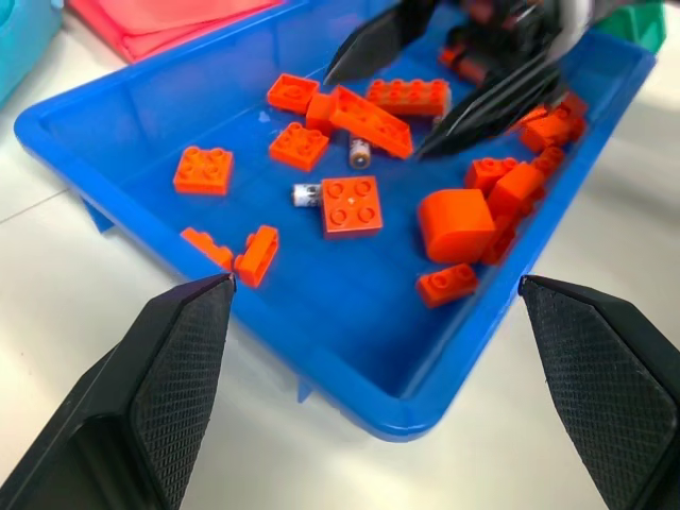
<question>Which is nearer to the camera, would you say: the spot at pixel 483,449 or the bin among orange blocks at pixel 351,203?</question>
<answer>the spot at pixel 483,449</answer>
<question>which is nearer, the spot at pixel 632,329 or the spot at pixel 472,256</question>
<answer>the spot at pixel 632,329</answer>
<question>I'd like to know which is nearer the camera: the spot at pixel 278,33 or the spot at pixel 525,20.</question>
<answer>the spot at pixel 525,20</answer>
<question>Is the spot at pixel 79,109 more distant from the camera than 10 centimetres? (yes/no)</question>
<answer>yes</answer>
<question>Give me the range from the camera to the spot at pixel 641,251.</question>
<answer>26.9 centimetres</answer>
